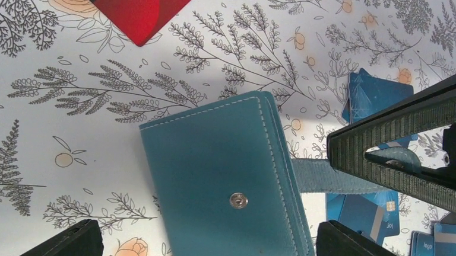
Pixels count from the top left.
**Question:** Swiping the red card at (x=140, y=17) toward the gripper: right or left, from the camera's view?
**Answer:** right

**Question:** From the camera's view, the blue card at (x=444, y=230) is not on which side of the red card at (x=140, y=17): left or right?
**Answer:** left

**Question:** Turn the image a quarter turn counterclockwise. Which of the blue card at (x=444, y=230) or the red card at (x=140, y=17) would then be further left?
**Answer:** the red card

